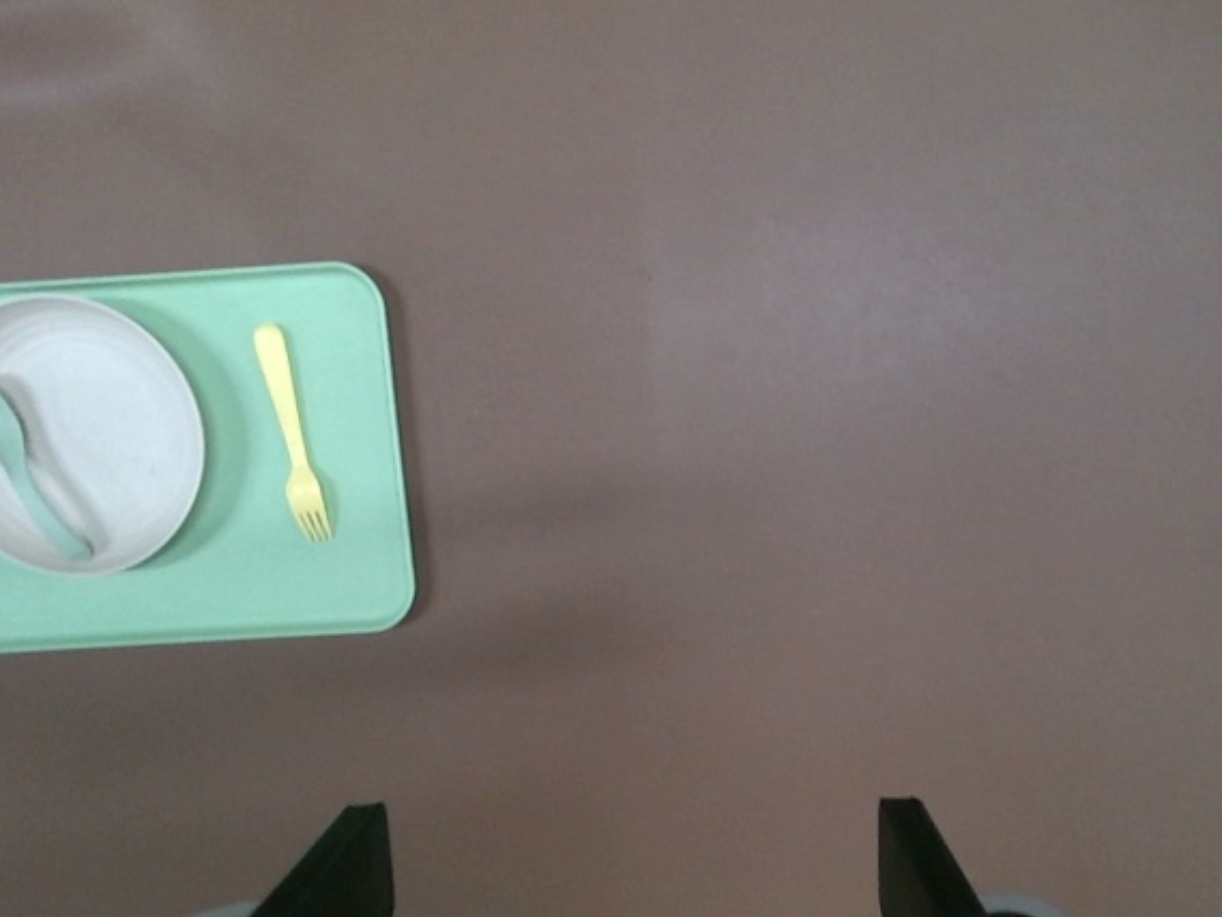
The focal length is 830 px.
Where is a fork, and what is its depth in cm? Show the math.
Position in the image: (301, 490)
Edge pixels: (262, 325), (315, 540)
Span in the image = √((315 − 262)² + (540 − 325)²) = 221 px
Physical span ≈ 15.7 cm
Depth = focal length × physical span / span in the image = 830 × 15.7 / 221 = 59.0 cm
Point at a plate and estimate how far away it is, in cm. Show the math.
Position in the image: (106, 400)
Edge pixels: (100, 306), (100, 574)
Span in the image = 574 − 306 = 268 px
Physical span ≈ 19.3 cm
Depth = focal length × physical span / span in the image = 830 × 19.3 / 268 = 59.8 cm
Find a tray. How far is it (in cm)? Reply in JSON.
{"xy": [239, 576], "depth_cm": 61.6}
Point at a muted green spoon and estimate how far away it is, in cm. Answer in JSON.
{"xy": [56, 533], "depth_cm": 60.0}
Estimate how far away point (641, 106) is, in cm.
56.2
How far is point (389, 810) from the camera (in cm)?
64.6
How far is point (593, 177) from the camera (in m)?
0.57
